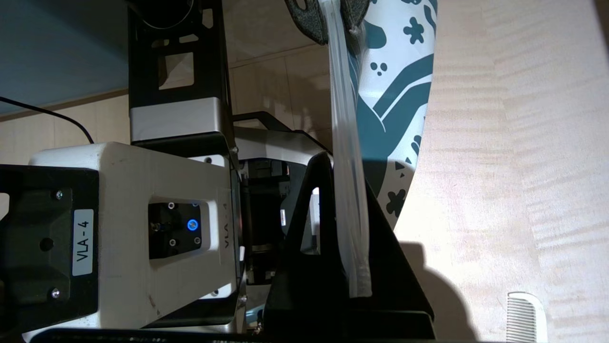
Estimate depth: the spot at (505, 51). Around 25.4 cm.
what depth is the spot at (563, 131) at Around 23.9 cm.
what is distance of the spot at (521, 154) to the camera Around 24.3 cm.
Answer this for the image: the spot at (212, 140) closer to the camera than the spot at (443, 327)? No.
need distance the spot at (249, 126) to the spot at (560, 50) Around 73.1 cm.
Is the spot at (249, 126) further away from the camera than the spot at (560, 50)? Yes.
